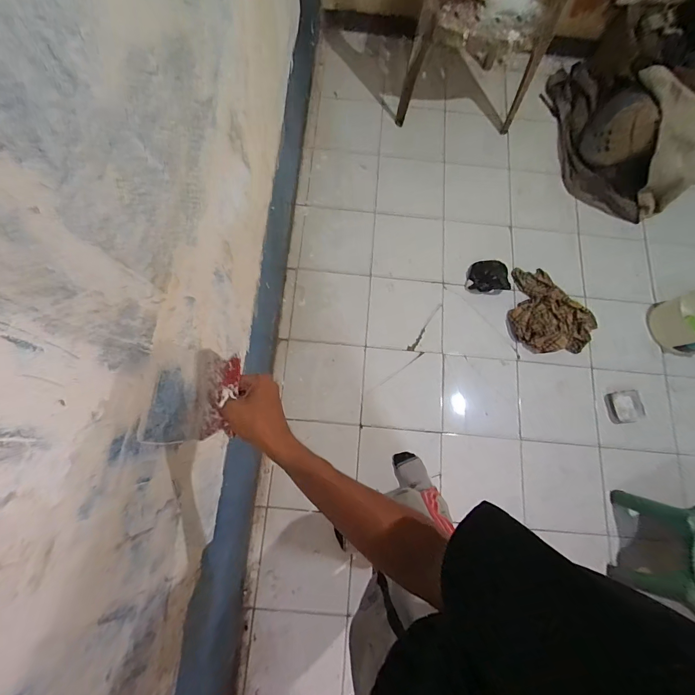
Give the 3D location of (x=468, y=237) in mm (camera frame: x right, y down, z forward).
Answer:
(530, -483, 1600)

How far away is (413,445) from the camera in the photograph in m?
1.38

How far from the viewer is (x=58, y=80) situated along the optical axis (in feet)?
0.92

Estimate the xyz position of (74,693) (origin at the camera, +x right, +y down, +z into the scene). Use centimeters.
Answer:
(-27.5, 34.9, 37.0)

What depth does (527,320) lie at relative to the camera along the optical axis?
1.50 m

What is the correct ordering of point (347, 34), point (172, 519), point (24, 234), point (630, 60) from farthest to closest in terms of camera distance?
point (347, 34)
point (630, 60)
point (172, 519)
point (24, 234)

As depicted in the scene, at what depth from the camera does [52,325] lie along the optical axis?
29.4cm

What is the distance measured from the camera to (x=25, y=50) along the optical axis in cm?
25.0

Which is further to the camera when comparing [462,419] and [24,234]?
[462,419]

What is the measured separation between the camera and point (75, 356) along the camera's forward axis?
32.2 cm

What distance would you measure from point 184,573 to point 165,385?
37.3 centimetres

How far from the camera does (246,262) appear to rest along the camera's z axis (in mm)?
873

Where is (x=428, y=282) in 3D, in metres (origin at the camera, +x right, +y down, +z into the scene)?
(0.345, -0.278, 1.556)

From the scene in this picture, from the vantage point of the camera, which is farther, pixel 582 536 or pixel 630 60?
pixel 630 60

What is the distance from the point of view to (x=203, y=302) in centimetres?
62.1

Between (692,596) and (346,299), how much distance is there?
4.820 feet

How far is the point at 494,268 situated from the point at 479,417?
61.6 cm

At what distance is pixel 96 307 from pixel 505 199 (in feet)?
5.55

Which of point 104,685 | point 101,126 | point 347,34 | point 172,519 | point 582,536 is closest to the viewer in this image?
point 101,126

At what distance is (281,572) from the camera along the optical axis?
1.25m

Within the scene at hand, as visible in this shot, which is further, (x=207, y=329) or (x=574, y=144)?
(x=574, y=144)

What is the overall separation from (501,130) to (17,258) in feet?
6.76

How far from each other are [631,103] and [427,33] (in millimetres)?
941
